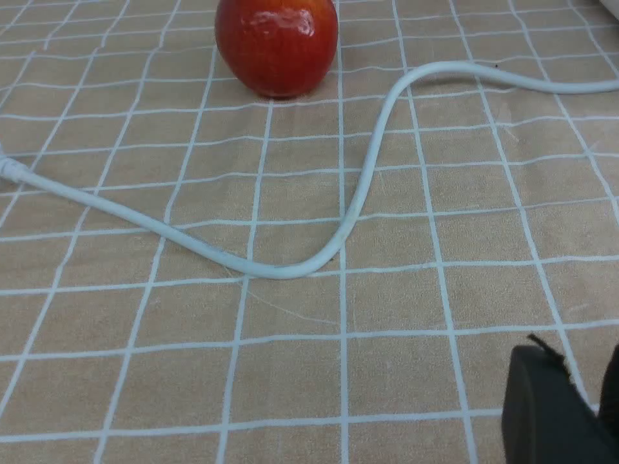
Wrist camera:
- nearest pick (the point at (477, 334), the point at (530, 225)): The point at (477, 334).
- the point at (96, 372) camera range: 0.242 m.
- estimated depth of the point at (615, 312): 0.251 m.
- depth to the point at (3, 372): 0.244 m.
- spatial distance the point at (347, 309) to the point at (477, 334): 0.058 m.
- the point at (88, 301) z-depth: 0.269 m.
- lens-to-point at (347, 309) distance: 0.259 m.
